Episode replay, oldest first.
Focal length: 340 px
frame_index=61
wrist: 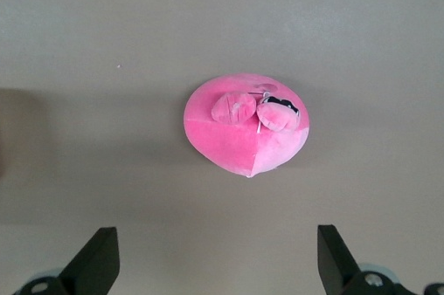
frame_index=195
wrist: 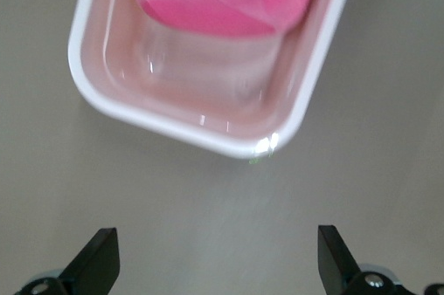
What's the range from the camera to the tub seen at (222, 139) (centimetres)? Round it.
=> ~33cm
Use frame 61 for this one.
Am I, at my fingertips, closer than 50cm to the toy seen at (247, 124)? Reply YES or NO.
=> YES
